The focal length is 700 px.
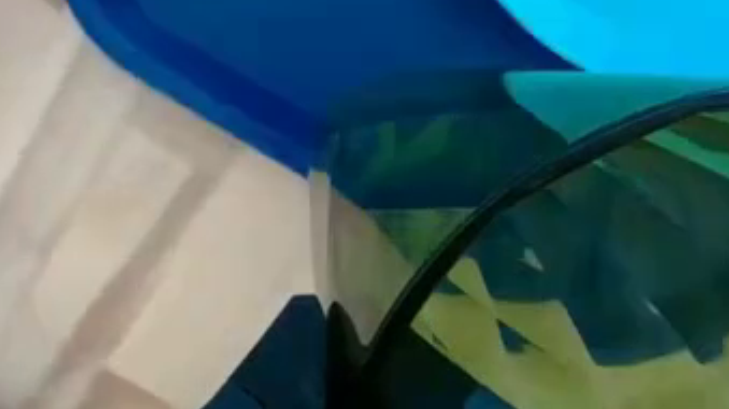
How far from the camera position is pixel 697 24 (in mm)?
311

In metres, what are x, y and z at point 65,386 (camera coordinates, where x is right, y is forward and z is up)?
(-0.144, 0.319, -0.088)

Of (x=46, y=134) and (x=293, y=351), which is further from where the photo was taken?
(x=46, y=134)

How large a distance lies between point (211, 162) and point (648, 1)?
0.644 ft

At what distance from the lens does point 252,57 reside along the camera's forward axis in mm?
299

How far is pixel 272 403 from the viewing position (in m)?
0.069

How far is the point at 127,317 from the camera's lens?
1.039ft

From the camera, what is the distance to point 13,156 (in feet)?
0.957

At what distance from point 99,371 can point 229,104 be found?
0.473 feet

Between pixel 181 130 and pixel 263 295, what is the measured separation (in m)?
0.086

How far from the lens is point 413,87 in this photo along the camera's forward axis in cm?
31.2

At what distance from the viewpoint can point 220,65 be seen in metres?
0.296

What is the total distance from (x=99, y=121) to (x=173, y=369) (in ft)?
0.402

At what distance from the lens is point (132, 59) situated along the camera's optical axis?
278 millimetres

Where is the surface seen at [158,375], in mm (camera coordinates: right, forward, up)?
(-100, 325, -83)

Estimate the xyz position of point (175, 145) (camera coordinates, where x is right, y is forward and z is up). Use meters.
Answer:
(-0.085, 0.303, 0.026)

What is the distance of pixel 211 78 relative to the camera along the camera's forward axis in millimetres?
291

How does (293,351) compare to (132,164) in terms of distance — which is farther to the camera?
(132,164)

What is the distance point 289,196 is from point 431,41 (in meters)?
0.092

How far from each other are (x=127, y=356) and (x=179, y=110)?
120 mm

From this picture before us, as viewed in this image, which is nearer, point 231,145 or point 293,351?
point 293,351
